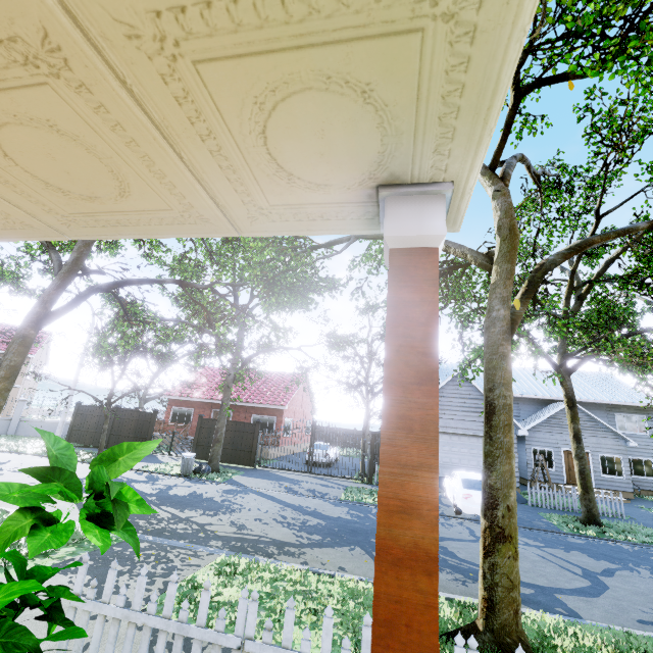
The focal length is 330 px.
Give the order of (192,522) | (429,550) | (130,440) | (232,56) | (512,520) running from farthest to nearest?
(130,440) → (192,522) → (512,520) → (429,550) → (232,56)

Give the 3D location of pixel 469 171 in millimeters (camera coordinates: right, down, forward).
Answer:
(466, -502, 1061)

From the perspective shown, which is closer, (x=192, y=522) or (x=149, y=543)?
(x=149, y=543)

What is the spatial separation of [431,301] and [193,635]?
409cm

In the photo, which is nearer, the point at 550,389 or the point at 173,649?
the point at 173,649

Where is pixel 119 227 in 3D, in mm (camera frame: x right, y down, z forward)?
(-1015, -489, 1604)

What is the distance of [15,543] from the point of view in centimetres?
633

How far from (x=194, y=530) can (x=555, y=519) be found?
1407cm

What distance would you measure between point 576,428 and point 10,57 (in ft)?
59.8

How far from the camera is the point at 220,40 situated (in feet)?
2.48

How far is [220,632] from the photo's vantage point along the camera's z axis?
10.4ft

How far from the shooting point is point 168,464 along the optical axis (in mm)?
17094

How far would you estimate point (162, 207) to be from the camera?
141cm

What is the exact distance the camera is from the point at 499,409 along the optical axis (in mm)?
5395

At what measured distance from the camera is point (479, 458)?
18.5m

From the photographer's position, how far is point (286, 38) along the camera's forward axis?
0.74 metres

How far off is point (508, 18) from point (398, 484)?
111cm

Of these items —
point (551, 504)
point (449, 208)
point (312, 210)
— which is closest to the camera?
point (449, 208)

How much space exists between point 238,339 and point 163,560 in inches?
515

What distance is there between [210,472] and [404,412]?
17.0 metres

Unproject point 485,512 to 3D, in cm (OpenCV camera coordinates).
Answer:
(251, 295, 516)

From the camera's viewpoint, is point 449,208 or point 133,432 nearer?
point 449,208

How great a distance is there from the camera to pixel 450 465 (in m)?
18.6
